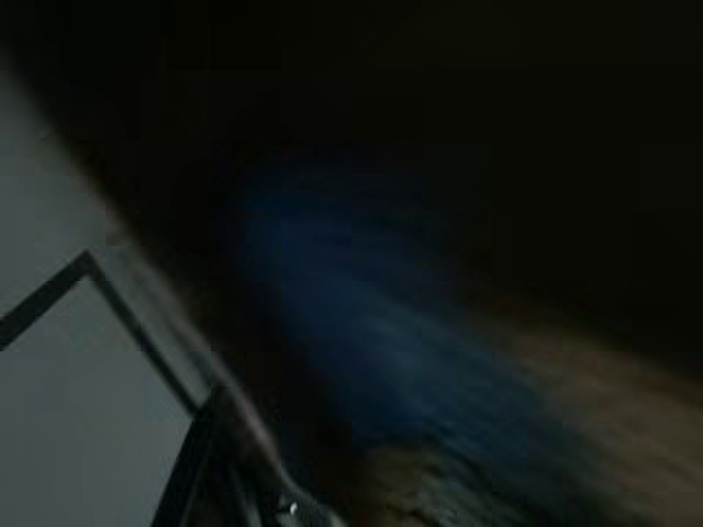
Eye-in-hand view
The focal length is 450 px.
Judging by eye, the surface at (522, 269) is 79 millimeters from the camera.
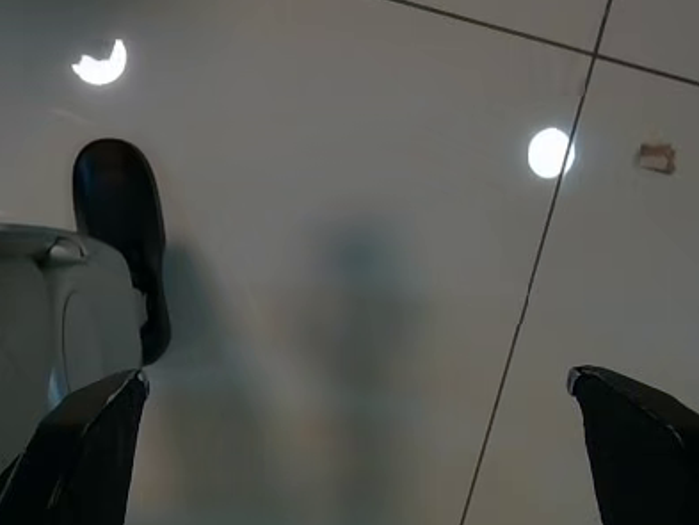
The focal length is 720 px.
Judging by eye, the surface at (257, 319) is 612 millimeters from the camera.
